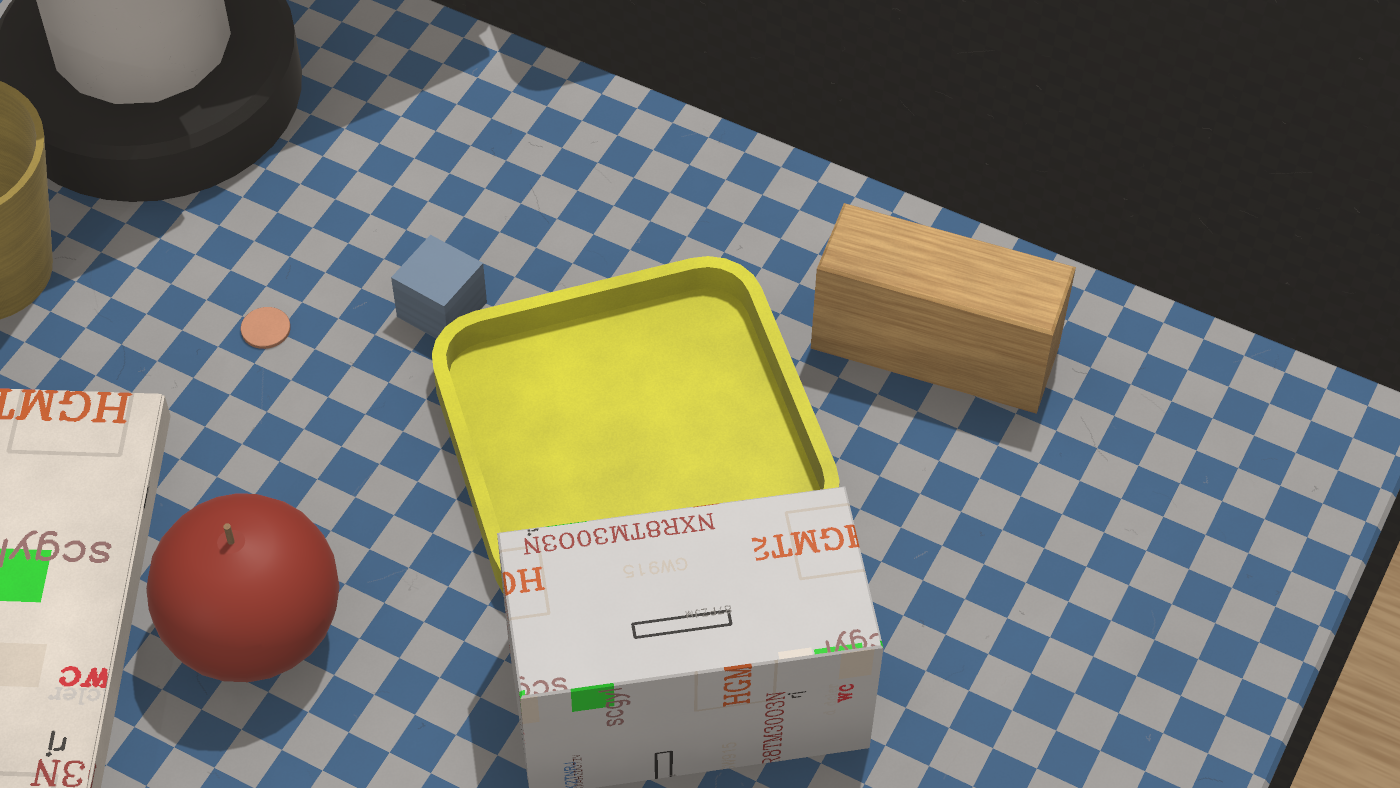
Prompt: Which is closer to the camera if you compare the coin at pixel (265, 327) and the surface at (996, 218)?
Response: the coin at pixel (265, 327)

Prompt: Need to know the nearer one: the surface at (118, 88) or the surface at (22, 746).
Response: the surface at (22, 746)

Prompt: How much distance separates the camera from the block at pixel (940, 307)?
Response: 0.976 metres

Prompt: Could you estimate how far the tray at pixel (626, 400) is from the camera?
Response: 1.009 metres

Prompt: How far back from the lens is the surface at (394, 278)?
Response: 1.013 metres

Prompt: Depth estimate for the surface at (766, 548), please.
Response: 0.885 metres

